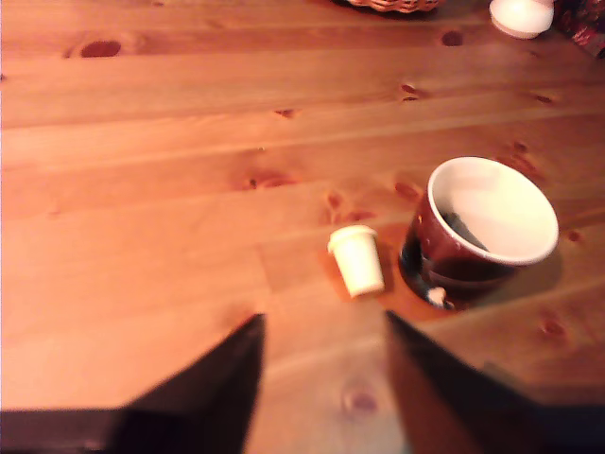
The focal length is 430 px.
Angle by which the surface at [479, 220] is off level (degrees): 84 degrees
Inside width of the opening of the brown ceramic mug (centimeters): 7.6 cm
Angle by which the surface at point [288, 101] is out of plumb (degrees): 90 degrees
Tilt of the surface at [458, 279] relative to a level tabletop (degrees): 85 degrees
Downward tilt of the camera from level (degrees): 53 degrees
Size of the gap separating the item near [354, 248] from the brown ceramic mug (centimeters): 1.9 cm
